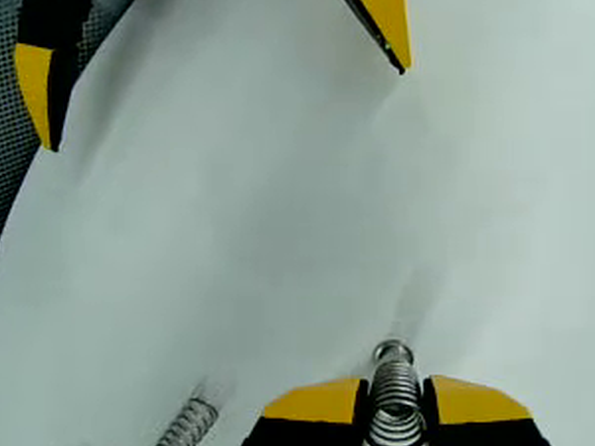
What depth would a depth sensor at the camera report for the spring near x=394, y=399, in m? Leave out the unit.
0.103
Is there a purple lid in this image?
No.
